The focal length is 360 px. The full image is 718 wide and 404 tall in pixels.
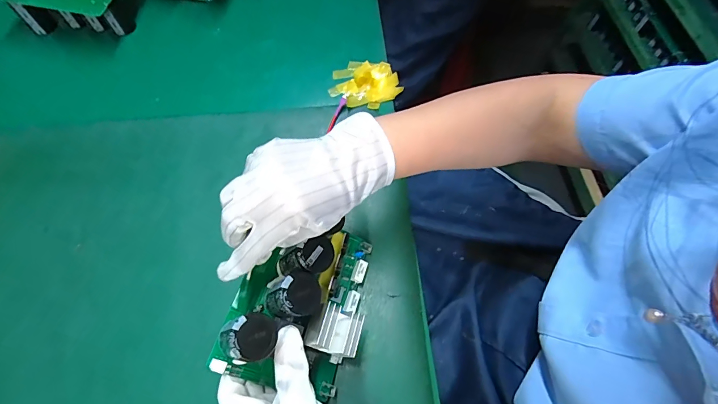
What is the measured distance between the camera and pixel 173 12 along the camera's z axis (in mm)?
534

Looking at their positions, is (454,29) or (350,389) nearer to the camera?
(350,389)

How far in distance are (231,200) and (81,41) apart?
479mm

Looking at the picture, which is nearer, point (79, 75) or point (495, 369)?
point (495, 369)

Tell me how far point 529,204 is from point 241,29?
515mm

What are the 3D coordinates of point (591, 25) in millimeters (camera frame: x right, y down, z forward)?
(682, -517, 1065)

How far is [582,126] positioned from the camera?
309mm

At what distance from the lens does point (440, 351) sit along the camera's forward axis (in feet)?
1.427

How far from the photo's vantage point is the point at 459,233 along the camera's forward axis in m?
0.473

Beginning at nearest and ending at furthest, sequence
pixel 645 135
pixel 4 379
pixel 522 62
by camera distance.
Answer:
pixel 645 135, pixel 4 379, pixel 522 62

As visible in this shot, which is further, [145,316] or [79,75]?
[79,75]

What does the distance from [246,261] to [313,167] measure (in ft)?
0.306

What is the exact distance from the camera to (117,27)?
51.5 cm

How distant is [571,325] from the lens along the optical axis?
299mm

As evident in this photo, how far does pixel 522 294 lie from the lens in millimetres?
426

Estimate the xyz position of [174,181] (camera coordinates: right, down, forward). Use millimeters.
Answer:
(-212, -24, 418)

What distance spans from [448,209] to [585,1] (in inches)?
33.43

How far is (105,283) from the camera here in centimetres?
36.6

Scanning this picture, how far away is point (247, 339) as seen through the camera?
262 millimetres

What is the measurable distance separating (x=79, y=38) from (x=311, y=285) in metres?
0.544

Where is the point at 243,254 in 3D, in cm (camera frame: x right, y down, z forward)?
(-9.1, 4.1, 28.6)

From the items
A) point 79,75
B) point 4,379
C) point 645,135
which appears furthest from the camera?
point 79,75

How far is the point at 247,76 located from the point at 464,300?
0.420m
